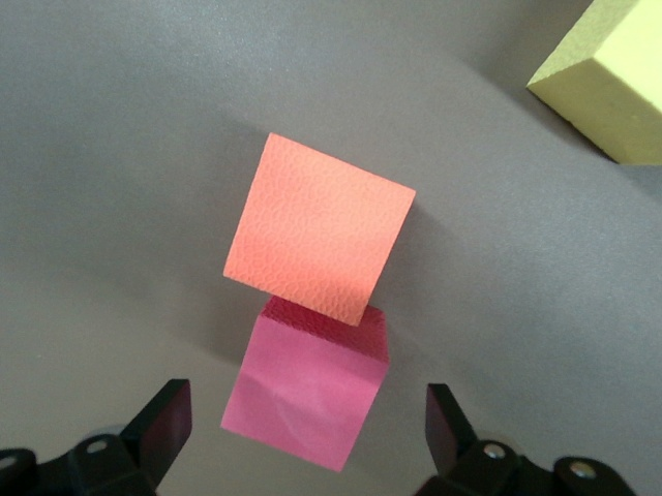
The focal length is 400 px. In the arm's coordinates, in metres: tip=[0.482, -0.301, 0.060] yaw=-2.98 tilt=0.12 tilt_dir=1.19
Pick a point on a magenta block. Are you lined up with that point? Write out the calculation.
Magenta block: at (313, 369)
Where the gripper would land: (311, 391)
Offset right in the image ≈ 0.002 m
Offset up in the image ≈ 0.011 m
Image right, in the arm's axes = (cos(yaw), sin(yaw)) = (cos(-2.98), sin(-2.98)) = (-0.987, -0.161)
Image up, in the arm's axes = (-sin(yaw), cos(yaw)) = (0.161, -0.987)
Move = offset right × image right + offset up × image up = 0.002 × (-0.987, -0.161) + 0.011 × (0.161, -0.987) = (0.000, -0.011) m
New position = tip + move = (0.482, -0.301) + (0.000, -0.011) = (0.482, -0.312) m
Length of the move = √(0.000² + (-0.011)²) = 0.011 m
Lined up (within 0.02 m)? 0.011 < 0.02, so yes
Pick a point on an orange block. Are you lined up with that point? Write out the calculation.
Orange block: at (321, 222)
Where the gripper would land: (311, 391)
Offset right in the image ≈ 0.006 m
Offset up in the image ≈ 0.074 m
Image right, in the arm's axes = (cos(yaw), sin(yaw)) = (cos(-2.98), sin(-2.98)) = (-0.987, -0.161)
Image up, in the arm's axes = (-sin(yaw), cos(yaw)) = (0.161, -0.987)
Move = offset right × image right + offset up × image up = 0.006 × (-0.987, -0.161) + 0.074 × (0.161, -0.987) = (0.006, -0.074) m
New position = tip + move = (0.482, -0.301) + (0.006, -0.074) = (0.488, -0.375) m
Length of the move = √(0.006² + (-0.074)²) = 0.074 m
Lined up (within 0.02 m)? 0.074 ≥ 0.02, so no
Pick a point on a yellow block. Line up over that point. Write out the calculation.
Yellow block: at (601, 78)
Where the gripper would land: (311, 391)
Offset right in the image ≈ 0.111 m
Offset up in the image ≈ 0.126 m
Image right, in the arm's axes = (cos(yaw), sin(yaw)) = (cos(-2.98), sin(-2.98)) = (-0.987, -0.161)
Image up, in the arm's axes = (-sin(yaw), cos(yaw)) = (0.161, -0.987)
Move = offset right × image right + offset up × image up = 0.111 × (-0.987, -0.161) + 0.126 × (0.161, -0.987) = (-0.089, -0.142) m
New position = tip + move = (0.482, -0.301) + (-0.089, -0.142) = (0.393, -0.443) m
Length of the move = √((-0.089)² + (-0.142)²) = 0.168 m
Lined up to begin with (within 0.02 m)? 0.168 ≥ 0.02, so no
